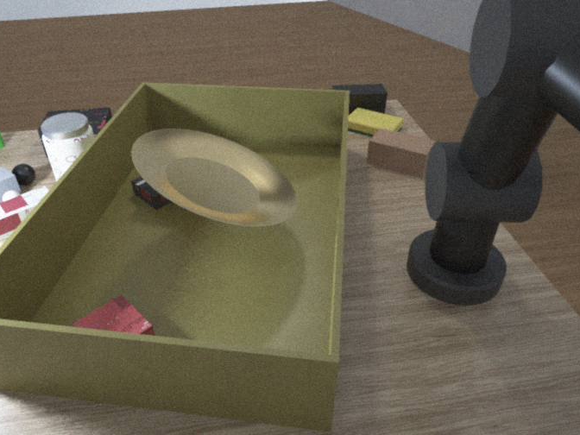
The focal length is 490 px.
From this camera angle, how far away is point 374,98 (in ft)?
3.55

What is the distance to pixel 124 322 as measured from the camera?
0.59m

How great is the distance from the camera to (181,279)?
69.3 centimetres

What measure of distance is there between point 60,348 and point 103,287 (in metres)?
0.20

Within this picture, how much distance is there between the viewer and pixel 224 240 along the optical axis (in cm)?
76.1

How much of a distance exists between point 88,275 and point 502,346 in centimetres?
55.8

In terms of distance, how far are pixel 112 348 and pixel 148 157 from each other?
0.29m

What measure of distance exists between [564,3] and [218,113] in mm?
666

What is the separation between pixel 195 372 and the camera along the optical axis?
1.591ft

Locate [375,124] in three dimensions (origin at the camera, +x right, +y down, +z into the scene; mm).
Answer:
(174, -189, 1019)

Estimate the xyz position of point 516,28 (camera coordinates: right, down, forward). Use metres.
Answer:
(0.182, -0.153, 0.408)

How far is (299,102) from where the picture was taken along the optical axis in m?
0.94

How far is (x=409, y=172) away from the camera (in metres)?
0.91

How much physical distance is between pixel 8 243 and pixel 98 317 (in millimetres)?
137

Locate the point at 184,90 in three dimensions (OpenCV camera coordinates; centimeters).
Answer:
(-20.5, -24.6, 94.5)

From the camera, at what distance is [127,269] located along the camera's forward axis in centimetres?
70.7

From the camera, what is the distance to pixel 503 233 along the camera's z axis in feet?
2.58
